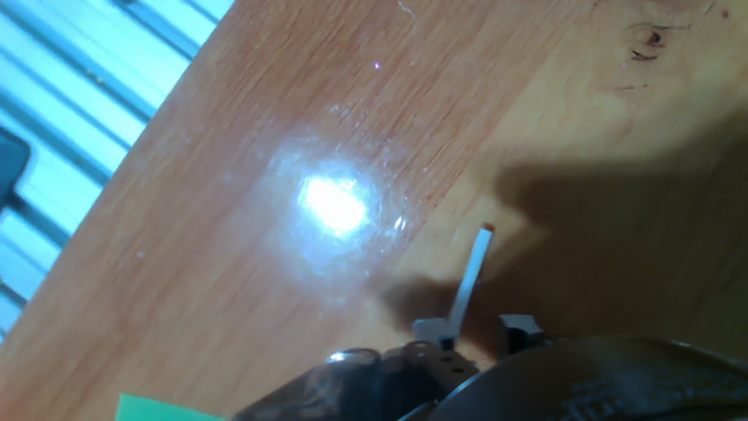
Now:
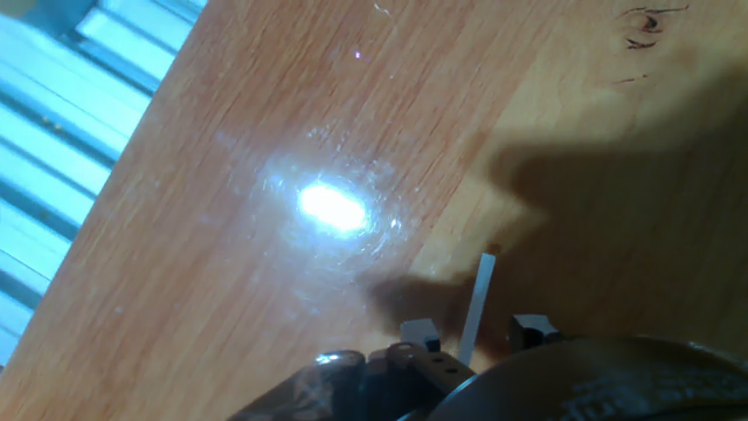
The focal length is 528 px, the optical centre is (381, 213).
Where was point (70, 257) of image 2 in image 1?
[100, 202]
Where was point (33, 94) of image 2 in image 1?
[80, 47]
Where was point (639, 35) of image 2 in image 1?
[644, 48]
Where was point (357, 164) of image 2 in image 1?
[372, 141]
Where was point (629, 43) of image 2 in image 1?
[633, 55]
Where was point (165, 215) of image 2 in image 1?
[192, 171]
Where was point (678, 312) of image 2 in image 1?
[654, 305]
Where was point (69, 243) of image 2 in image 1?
[101, 189]
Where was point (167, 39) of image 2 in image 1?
[209, 7]
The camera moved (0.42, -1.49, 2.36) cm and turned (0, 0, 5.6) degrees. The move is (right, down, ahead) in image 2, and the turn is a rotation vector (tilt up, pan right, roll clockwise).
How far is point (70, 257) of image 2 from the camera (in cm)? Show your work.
Match in image 1: (100, 202)
Lens distortion: small
With the camera's turn undone = (100, 202) rotated by (0, 0, -5.6) degrees = (100, 229)
Shift in x = 100 - 70 = 30 px
Pixels from centre = 100 - 381 = -281 px
Depth = (focal length * move right - pixels from centre * move ahead) / shift = (528 * 0.42 - (-281) * 2.36) / 30 = (221.76 - (-663.16)) / 30 = 884.92 / 30 = 29.5 cm
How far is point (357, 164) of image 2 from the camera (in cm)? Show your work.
Match in image 1: (372, 141)
Lens distortion: small
With the camera's turn undone = (372, 141) rotated by (0, 0, -5.6) degrees = (365, 142)
Shift in y = 142 - 164 = -22 px
Pixels from centre = 142 - 213 = -71 px
Depth = (focal length * move down - pixels from centre * move ahead) / shift = (528 * (-1.49) - (-71) * 2.36) / (-22) = (-786.72 - (-167.56)) / (-22) = -619.16 / (-22) = 28.1 cm
